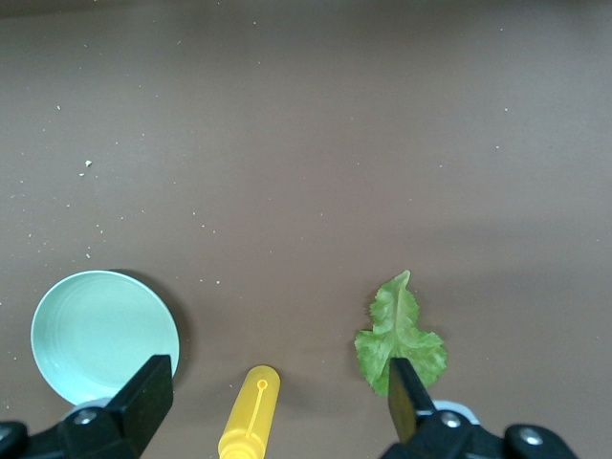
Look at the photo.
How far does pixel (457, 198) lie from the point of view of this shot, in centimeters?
46.6 centimeters
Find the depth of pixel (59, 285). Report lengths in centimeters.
47.4 centimeters
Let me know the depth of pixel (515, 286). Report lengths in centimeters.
47.7 centimeters
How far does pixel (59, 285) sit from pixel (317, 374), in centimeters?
35.8 centimeters
